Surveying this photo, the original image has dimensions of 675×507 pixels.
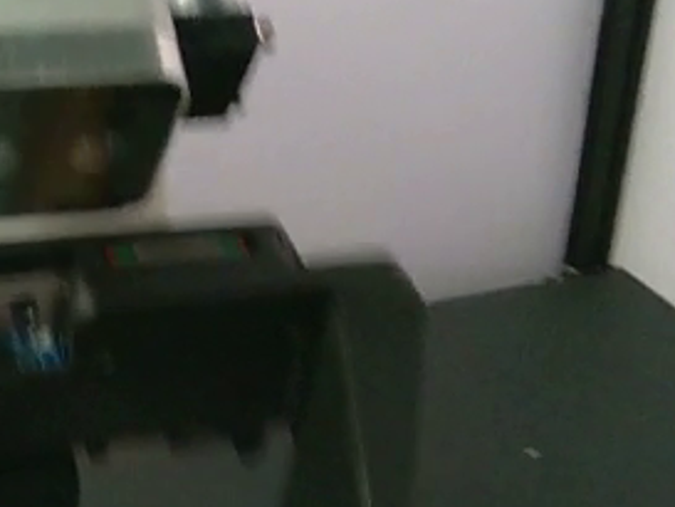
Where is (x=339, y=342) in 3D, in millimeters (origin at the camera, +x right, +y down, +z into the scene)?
(0, 17, 205)

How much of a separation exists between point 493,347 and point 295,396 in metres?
0.613

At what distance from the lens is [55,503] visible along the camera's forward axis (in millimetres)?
210

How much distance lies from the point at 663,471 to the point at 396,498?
0.540 meters

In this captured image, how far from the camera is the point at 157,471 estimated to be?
2.192 feet

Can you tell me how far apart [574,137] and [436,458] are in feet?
1.158

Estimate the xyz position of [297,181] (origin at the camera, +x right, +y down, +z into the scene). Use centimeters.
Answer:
(-3.5, -5.6, 86.5)

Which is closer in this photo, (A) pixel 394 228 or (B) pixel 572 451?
(B) pixel 572 451

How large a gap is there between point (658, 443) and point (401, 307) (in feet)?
1.815

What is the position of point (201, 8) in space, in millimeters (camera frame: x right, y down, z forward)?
(-22, -39, 175)

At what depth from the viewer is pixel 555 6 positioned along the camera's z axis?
88.0cm

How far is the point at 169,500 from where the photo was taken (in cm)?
64.6

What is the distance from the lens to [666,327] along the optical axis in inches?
33.59

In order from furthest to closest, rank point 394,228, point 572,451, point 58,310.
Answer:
point 394,228, point 572,451, point 58,310

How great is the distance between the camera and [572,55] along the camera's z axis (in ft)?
2.971

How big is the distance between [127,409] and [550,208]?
2.573ft

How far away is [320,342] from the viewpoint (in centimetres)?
21.1

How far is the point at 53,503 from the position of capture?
0.210 m

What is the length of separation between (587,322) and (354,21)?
284mm

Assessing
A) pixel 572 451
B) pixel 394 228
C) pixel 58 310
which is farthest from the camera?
pixel 394 228

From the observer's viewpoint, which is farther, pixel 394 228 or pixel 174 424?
pixel 394 228

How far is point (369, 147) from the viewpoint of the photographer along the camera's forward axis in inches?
34.40
